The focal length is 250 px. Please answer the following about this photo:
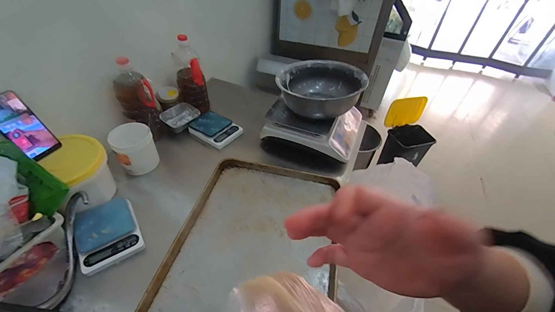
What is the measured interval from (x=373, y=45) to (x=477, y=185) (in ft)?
4.913

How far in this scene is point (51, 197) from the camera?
57.4cm

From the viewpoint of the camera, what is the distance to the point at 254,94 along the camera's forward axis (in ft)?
4.410

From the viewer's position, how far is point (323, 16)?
153.4 cm

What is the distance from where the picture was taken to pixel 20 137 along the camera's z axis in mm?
598

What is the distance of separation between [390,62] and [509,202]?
1.490 meters

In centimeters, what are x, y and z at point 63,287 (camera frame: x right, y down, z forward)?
(-47.4, 29.1, 56.2)

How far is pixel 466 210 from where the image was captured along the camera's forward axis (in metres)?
2.038

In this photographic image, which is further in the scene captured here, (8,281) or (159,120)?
(159,120)

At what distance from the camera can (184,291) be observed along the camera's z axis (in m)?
0.585

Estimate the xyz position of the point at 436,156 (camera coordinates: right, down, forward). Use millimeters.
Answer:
(1355, 4, 2162)

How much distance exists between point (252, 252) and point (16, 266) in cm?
51.0

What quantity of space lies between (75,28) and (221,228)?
81.1cm

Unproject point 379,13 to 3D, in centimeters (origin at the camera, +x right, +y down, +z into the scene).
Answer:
(58.6, -82.0, 145.5)

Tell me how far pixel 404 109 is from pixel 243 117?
131.2cm

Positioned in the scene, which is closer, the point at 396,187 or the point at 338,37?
the point at 396,187

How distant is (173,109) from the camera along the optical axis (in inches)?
39.23

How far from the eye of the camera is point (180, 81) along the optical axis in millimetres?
975

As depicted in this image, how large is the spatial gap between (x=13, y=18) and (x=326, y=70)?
1.013 metres

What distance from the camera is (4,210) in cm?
47.4

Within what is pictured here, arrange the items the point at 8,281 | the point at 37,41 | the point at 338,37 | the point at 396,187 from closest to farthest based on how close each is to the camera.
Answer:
the point at 8,281 → the point at 37,41 → the point at 396,187 → the point at 338,37

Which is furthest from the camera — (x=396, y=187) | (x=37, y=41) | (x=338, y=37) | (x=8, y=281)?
(x=338, y=37)

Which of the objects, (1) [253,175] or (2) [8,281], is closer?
(2) [8,281]
